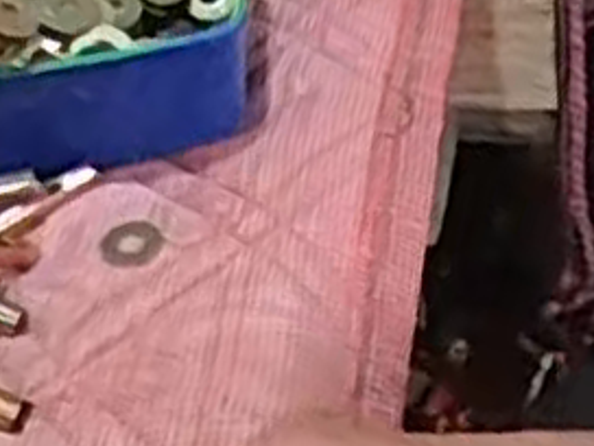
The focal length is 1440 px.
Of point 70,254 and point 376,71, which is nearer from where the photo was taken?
point 70,254

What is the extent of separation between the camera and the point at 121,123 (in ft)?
1.992

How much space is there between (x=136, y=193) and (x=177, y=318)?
0.083 m

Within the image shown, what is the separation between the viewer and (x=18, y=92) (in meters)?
0.598

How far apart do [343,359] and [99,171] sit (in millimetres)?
150

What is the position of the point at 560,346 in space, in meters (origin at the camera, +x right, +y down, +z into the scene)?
(0.210, 0.098, 1.135)

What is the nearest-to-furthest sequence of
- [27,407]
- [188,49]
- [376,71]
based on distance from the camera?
[27,407]
[188,49]
[376,71]

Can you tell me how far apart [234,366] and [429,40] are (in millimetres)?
231

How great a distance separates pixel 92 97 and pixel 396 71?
14.4cm

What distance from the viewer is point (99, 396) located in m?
0.522

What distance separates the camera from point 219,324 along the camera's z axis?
537 mm

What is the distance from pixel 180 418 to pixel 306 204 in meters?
0.118

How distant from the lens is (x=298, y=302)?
0.547 meters

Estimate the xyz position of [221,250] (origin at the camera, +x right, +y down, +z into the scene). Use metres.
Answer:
(-0.030, 0.011, 0.573)

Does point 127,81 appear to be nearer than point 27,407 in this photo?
No

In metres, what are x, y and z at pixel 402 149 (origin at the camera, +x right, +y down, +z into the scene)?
(0.045, -0.031, 0.613)

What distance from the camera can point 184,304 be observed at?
1.809 ft

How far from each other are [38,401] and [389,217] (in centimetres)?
15.8

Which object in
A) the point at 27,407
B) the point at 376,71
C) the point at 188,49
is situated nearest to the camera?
the point at 27,407

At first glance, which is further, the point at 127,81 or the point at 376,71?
the point at 376,71

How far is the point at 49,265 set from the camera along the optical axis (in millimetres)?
581

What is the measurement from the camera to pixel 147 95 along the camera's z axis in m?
0.596

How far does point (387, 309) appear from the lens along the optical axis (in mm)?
562
